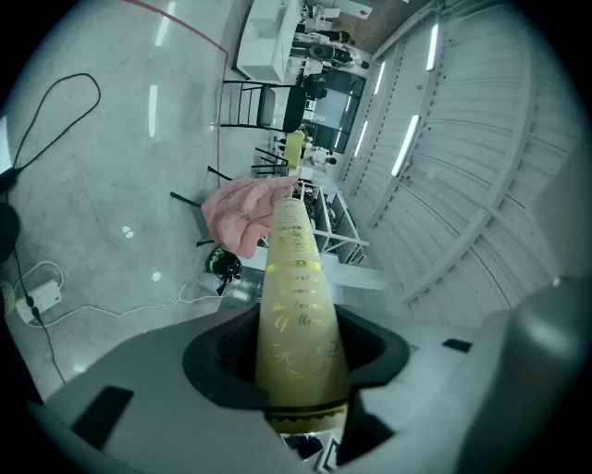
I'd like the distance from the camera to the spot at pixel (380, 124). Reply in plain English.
Estimated at 3.24 m.
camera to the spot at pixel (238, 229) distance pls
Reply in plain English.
Somewhere near 1.24 m.
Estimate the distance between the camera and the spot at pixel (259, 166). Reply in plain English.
The camera is 2.34 m from the spot at pixel (259, 166).
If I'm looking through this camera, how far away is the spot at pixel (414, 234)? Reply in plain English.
About 1.97 m from the camera.
